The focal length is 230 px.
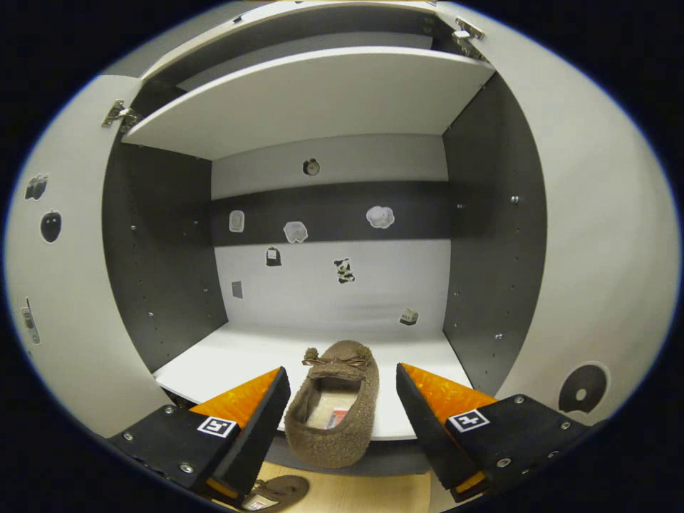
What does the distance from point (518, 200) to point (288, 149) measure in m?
0.425

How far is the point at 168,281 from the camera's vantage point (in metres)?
0.325

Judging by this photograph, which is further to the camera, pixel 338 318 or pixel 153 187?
pixel 338 318

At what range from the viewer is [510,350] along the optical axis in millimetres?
181

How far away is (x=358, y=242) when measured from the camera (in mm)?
439

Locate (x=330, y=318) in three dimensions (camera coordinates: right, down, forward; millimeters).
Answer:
(-24, 151, 476)

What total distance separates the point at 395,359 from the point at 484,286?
0.212 meters

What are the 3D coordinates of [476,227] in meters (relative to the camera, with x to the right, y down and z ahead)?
(0.202, -0.050, 0.297)

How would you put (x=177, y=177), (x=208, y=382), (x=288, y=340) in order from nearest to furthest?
(x=208, y=382) → (x=177, y=177) → (x=288, y=340)

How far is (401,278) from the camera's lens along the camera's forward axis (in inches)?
17.34

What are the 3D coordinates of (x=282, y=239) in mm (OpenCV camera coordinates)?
(-123, -40, 458)

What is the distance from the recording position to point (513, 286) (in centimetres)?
19.9

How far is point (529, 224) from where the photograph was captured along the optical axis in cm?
16.5

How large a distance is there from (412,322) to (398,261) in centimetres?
15.5

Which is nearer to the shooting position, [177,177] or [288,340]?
[177,177]

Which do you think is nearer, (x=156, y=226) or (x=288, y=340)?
(x=156, y=226)

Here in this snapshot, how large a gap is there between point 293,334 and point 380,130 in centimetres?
51.6

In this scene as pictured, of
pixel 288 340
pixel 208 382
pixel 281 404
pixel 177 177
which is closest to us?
pixel 281 404

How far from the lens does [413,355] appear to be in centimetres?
37.1

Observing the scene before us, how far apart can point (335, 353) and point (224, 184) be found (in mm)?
455

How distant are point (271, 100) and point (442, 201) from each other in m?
0.357

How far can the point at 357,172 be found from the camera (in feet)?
1.362

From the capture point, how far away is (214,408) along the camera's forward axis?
0.076 meters
